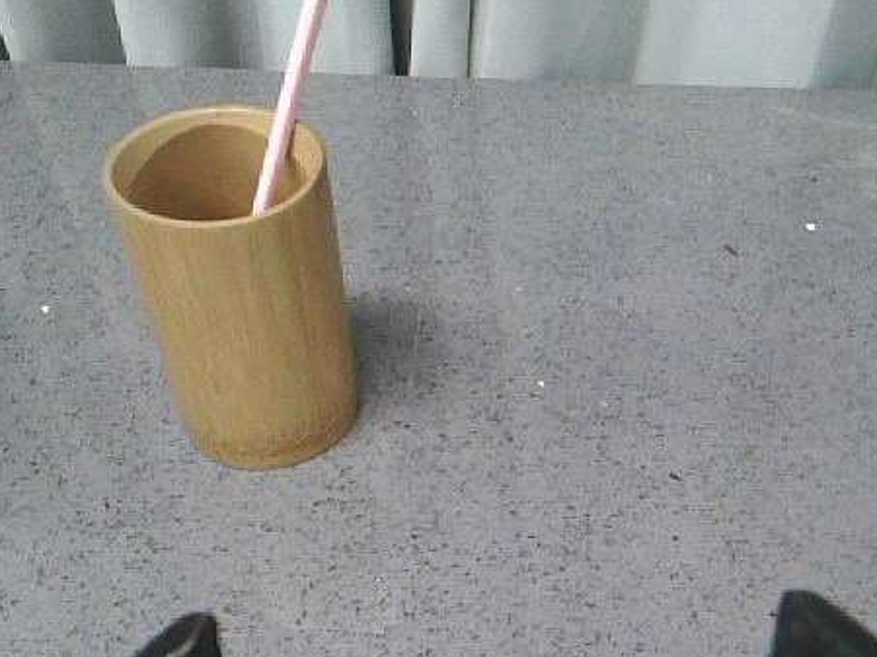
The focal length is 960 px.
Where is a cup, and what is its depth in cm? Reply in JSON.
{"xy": [244, 293], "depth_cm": 34.1}
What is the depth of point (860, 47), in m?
0.660
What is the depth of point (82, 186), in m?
0.567
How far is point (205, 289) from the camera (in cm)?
33.9
